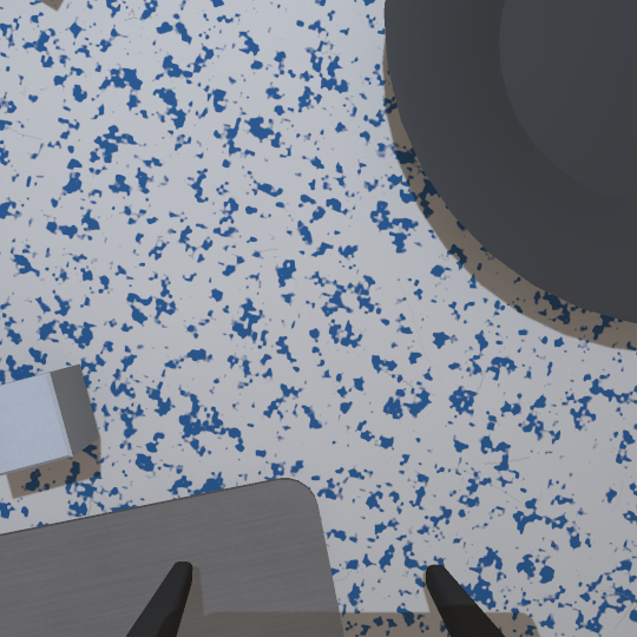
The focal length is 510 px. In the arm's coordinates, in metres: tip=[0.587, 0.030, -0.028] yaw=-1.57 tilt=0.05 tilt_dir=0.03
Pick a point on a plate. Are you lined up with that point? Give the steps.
Plate: pixel (570, 142)
Where the gripper would land: (307, 558)
Error right in the image ≈ 0.073 m
Error up in the image ≈ 0.122 m
Image right, in the arm's axes = (cos(yaw), sin(yaw)) = (cos(-1.57), sin(-1.57)) = (0.001, -1.000)
Image up, in the arm's axes = (-sin(yaw), cos(yaw)) = (1.000, 0.001)
Move = error right × image right + error up × image up = 0.073 × (0.001, -1.000) + 0.122 × (1.000, 0.001) = (0.122, -0.073) m
Target = tip + move = (0.587, 0.030) + (0.122, -0.073) = (0.709, -0.043) m
Length of the move = √(0.122² + (-0.073)²) = 0.142 m
Lined up (within 0.02 m)? 0.142 ≥ 0.02, so no
